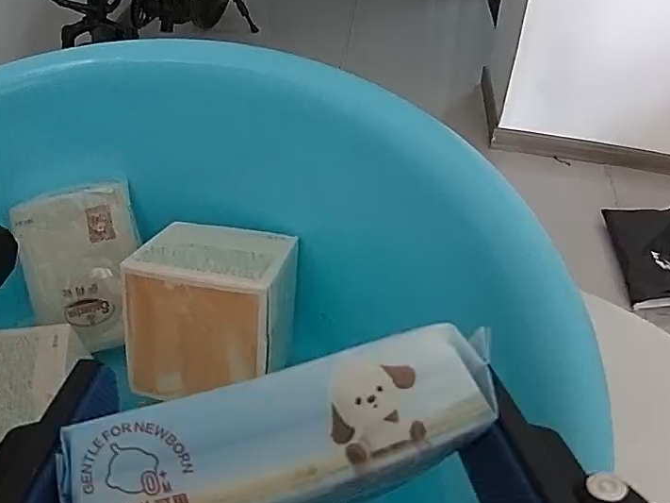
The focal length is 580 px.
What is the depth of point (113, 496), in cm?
7.8
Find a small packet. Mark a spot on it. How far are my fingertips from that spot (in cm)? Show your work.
Where the fingertips would meet: pixel (282, 377), depth ≈ 12.9 cm
Small packet: pixel (78, 236), depth ≈ 24.7 cm
Ahead = object depth − fingertip depth = 24.7 − 12.9 = 11.8 cm
Right of the fingertips ≈ -9.0 cm
Down from the fingertips ≈ -2.8 cm
Distance = √(ahead² + right² + down²) = √(11.8² + (-9.0)² + (-2.8)²) = 15.1 cm
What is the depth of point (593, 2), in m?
1.128
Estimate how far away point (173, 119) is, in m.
0.243
